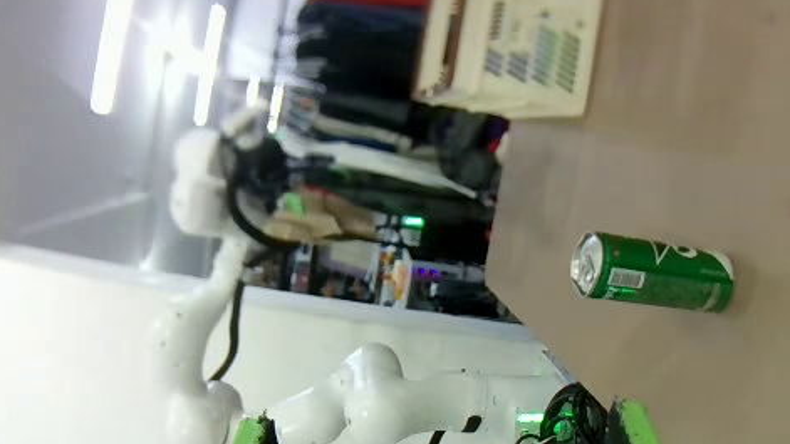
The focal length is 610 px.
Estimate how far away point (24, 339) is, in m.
1.70
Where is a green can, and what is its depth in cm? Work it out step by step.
Pixel: (613, 268)
Edge pixels: (648, 304), (656, 241)
Size in pixels = sqrt((656 - 648)^2 + (304 - 241)^2) = 64 px
True size: about 4.9 cm
Depth = focal length * true size / size in pixels = 610 * 4.9 / 64 = 46.7 cm
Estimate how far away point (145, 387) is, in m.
1.77
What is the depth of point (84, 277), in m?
1.73
